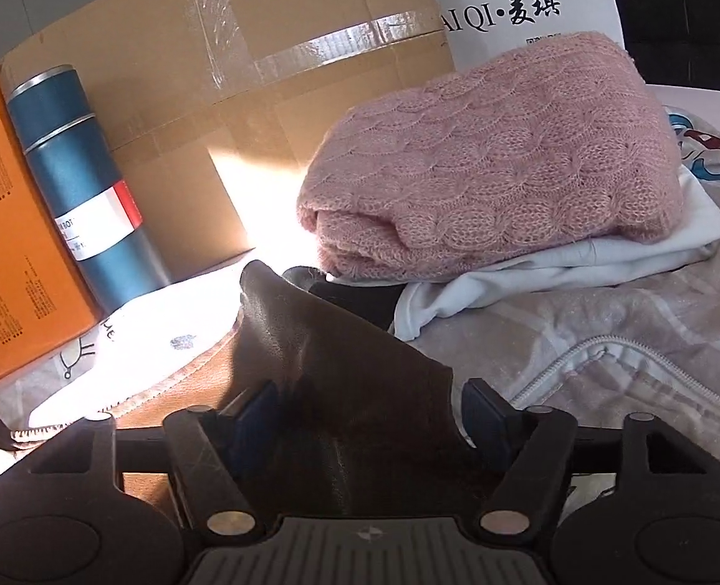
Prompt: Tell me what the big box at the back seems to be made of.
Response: It seems to be made of cardboard.

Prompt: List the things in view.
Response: In view are a folded pink knit garment, a white cloth, a brown leather-like item, a blue cylinder with a label, an orange box, a cardboard box, a white package with printed text, patterned grey fabric and a black gripper.

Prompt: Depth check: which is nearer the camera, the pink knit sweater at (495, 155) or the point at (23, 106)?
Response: the pink knit sweater at (495, 155)

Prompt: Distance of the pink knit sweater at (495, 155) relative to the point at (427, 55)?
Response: ~247 mm

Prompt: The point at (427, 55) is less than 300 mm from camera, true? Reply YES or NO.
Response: NO

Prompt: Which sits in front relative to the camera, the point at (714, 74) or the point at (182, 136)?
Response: the point at (182, 136)

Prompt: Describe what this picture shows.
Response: A gripper is in front of a brown leather-like item lying on a patterned grey fabric, with a folded pink knit garment, a blue cylindrical container and boxes behind it.

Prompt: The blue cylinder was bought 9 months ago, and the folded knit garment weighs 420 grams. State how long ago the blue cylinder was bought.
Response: The blue cylinder was bought 9 months ago.

